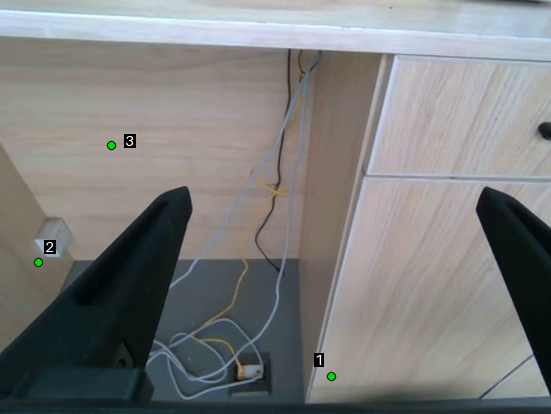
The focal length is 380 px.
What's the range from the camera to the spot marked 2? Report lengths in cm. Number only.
103.8
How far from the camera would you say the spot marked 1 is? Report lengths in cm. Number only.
75.6
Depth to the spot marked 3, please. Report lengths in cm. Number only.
93.1
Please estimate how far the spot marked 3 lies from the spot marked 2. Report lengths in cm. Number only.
38.6
